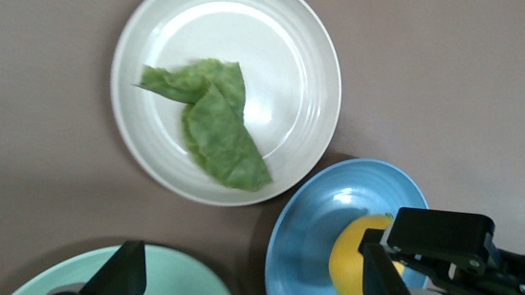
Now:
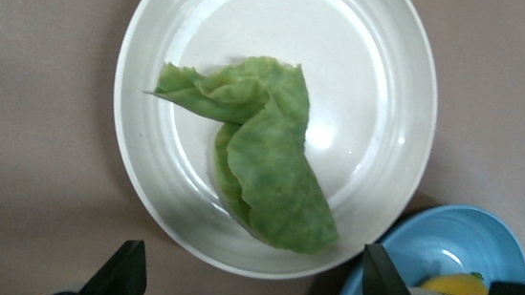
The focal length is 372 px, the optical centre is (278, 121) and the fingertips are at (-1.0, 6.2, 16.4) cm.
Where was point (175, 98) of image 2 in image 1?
[152, 88]
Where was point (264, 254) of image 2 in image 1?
[219, 191]
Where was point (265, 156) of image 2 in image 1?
[212, 123]
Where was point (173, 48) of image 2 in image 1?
[150, 55]
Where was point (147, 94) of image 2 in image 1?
[134, 86]
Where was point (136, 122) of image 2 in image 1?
[128, 104]
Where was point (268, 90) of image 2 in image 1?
[212, 80]
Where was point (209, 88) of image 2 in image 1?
[173, 80]
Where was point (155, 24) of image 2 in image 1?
[137, 41]
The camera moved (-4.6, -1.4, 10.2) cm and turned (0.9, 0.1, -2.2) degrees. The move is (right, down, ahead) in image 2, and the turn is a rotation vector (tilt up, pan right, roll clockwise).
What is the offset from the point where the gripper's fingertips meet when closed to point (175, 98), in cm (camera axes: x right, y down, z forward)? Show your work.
Match in image 1: (152, 88)
Lens distortion: small
Without the rotation = (152, 88) rotated by (-0.9, -0.1, 2.2) degrees = (153, 89)
Shift in x = 153 - 175 = -22 px
Pixels from centre = 153 - 278 = -125 px
Depth = (focal length × move right - pixels from centre × move ahead) / shift = (372 × (-4.6) - (-125) × 10.2) / (-22) = (-1711.2 - (-1275)) / (-22) = -436.2 / (-22) = 19.8 cm
Right of the camera = (x - centre x) × depth / focal length = (175 - 278) × 19.8 / 372 = -5.5 cm
Down from the camera = (y - centre y) × depth / focal length = (98 - 121) × 19.8 / 372 = -1.2 cm
From the fingertips = (right, down, depth) - fingertips = (-5.5, -1.2, 19.8) - (-1.0, 6.2, 16.4) = (-4.5, -7.4, 3.4) cm
If I closed now, would that point be between the fingertips? no
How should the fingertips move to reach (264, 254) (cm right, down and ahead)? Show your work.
Match in image 1: (219, 191)
Lens distortion: small
Without the rotation = (219, 191) rotated by (-0.9, -0.1, 2.2) degrees = (215, 195)
Shift in y = 195 - 254 = -59 px
Pixels from centre = 195 - 121 = 74 px
Depth = (focal length × move down - pixels from centre × move ahead) / shift = (372 × (-1.4) - 74 × 10.2) / (-59) = (-520.8 - 754.8) / (-59) = -1275.6 / (-59) = 21.6 cm
Right of the camera = (x - centre x) × depth / focal length = (264 - 278) × 21.6 / 372 = -0.8 cm
Down from the camera = (y - centre y) × depth / focal length = (254 - 121) × 21.6 / 372 = 7.7 cm
From the fingertips = (right, down, depth) - fingertips = (-0.8, 7.7, 21.6) - (-1.0, 6.2, 16.4) = (0.2, 1.5, 5.2) cm
If I closed now, would that point be between the fingertips? no
